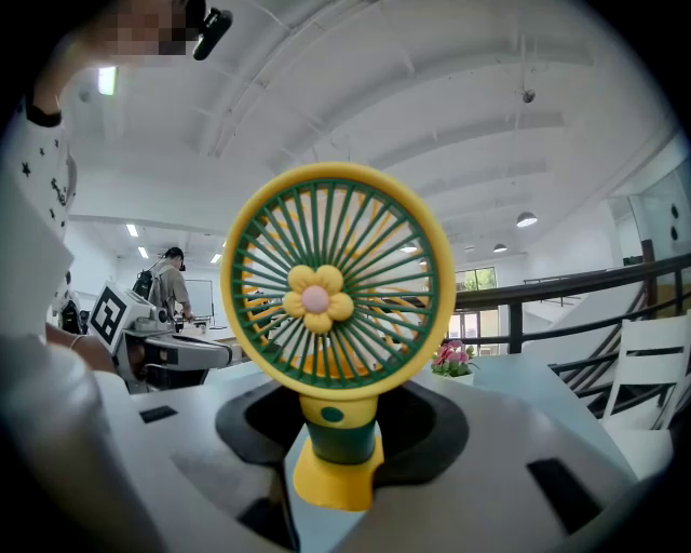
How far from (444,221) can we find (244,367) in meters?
5.96

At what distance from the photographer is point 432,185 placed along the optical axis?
3495 mm

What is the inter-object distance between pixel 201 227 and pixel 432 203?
205.63 inches

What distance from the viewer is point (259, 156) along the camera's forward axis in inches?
86.29

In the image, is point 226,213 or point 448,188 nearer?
point 226,213

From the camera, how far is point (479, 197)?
345.3cm

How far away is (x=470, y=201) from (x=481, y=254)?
6.920 ft

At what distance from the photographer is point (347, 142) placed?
90.75 inches

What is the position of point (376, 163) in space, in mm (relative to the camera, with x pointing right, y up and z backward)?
(627, 2440, -2895)

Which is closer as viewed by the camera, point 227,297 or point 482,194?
point 227,297

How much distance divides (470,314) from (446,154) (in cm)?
553.6

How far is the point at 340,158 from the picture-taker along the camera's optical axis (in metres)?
2.67

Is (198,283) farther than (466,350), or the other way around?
(198,283)

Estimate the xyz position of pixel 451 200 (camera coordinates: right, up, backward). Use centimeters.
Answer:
(293.3, 227.6, -378.5)

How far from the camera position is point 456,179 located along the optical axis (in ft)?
10.48

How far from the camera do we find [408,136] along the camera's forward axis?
222.2 cm

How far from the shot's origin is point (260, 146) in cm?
201.2
